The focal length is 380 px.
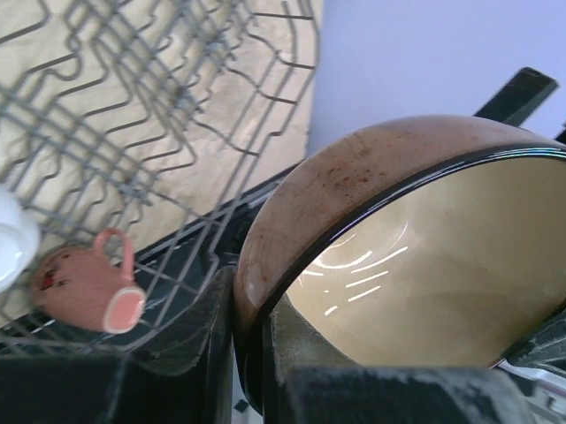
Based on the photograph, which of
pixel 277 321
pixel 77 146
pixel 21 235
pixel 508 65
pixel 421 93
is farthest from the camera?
pixel 421 93

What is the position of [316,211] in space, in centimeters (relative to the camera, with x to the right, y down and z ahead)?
(0.8, 0.0, 9.6)

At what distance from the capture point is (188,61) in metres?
0.434

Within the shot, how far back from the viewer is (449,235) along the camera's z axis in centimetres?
16.5

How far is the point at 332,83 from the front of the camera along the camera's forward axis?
78.0cm

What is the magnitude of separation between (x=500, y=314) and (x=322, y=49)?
2.312 feet

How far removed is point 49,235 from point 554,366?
15.25 inches

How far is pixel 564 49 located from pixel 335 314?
25.55 inches

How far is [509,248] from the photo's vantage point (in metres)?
0.157

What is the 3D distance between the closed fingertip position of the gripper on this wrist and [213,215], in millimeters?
431

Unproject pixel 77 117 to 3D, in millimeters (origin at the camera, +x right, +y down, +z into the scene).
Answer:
(-186, -85, 337)

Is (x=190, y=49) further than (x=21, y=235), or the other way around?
(x=190, y=49)

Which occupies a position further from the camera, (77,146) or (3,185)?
(77,146)

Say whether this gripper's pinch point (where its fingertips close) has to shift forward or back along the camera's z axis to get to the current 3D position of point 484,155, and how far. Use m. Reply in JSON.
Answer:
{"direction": "back", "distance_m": 0.057}

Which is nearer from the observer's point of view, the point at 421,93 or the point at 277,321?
the point at 277,321

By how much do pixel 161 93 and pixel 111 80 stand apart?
65 mm

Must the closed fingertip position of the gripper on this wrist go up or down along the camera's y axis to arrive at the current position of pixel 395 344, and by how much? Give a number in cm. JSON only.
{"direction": "down", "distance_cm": 3.4}

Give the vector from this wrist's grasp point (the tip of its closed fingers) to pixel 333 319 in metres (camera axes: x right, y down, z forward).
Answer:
(0.034, 0.022, 0.019)

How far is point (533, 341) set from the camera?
14.8 cm

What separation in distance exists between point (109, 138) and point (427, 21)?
0.570 m

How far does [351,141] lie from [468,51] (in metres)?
0.659

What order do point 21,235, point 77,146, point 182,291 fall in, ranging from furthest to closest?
point 182,291 > point 77,146 > point 21,235

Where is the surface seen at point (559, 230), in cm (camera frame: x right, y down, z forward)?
(10.1, 0.7, 14.2)

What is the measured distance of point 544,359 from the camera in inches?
6.31

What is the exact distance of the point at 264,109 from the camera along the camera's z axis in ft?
2.015

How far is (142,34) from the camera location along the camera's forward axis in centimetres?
37.2

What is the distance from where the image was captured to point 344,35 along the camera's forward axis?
2.417ft
